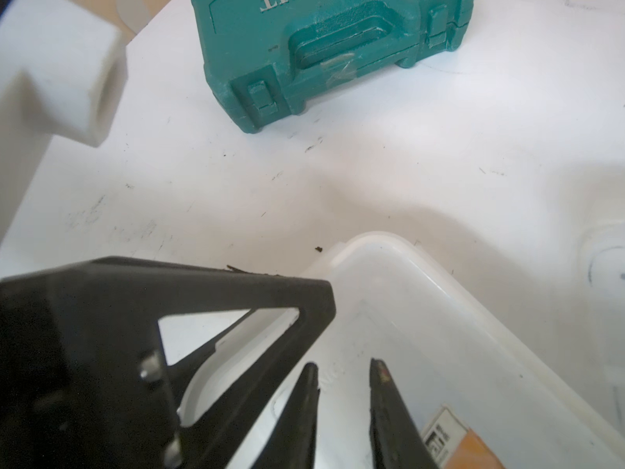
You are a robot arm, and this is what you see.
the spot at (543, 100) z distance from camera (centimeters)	21
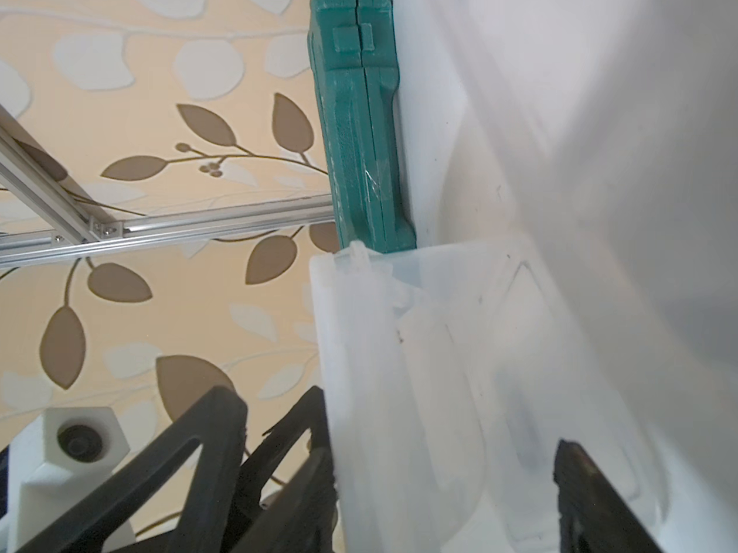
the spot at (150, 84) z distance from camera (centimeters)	50
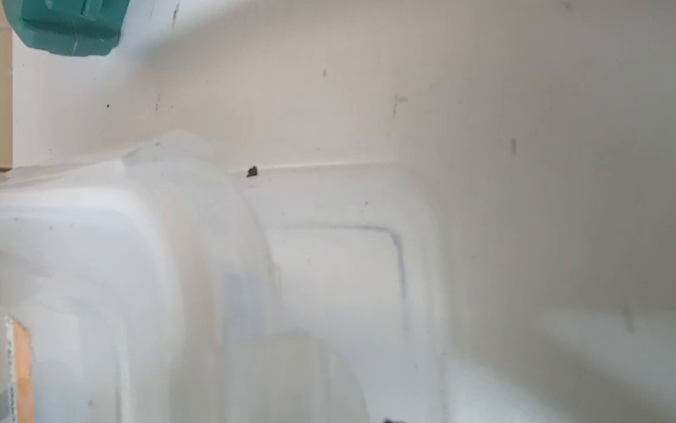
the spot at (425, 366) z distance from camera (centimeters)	13
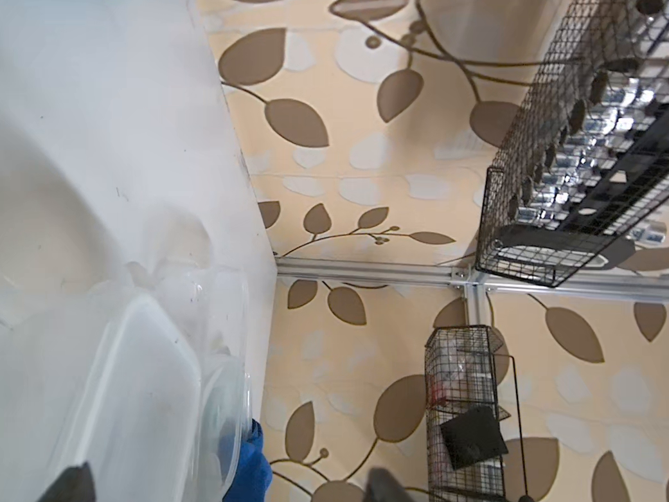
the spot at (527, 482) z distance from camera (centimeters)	84
